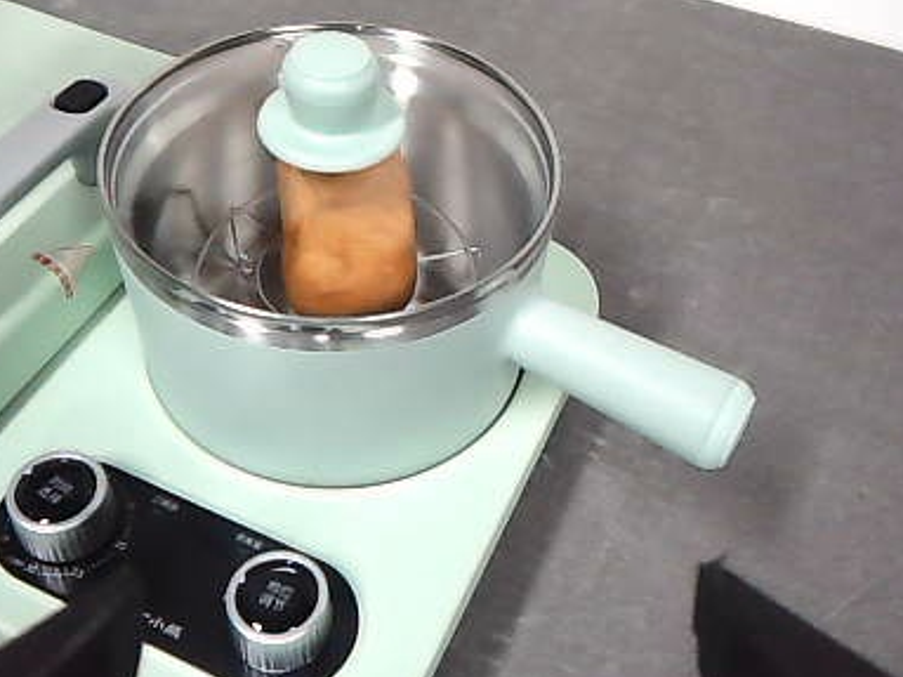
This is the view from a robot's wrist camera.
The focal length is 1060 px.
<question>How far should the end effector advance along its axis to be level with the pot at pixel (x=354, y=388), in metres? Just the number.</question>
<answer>0.211</answer>
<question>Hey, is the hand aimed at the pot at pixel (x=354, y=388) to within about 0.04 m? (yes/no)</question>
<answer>No.</answer>
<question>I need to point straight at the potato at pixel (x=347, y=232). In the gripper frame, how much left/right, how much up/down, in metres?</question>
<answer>left: 0.024 and down: 0.022</answer>
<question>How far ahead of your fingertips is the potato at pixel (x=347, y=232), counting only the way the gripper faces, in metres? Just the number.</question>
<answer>0.246</answer>
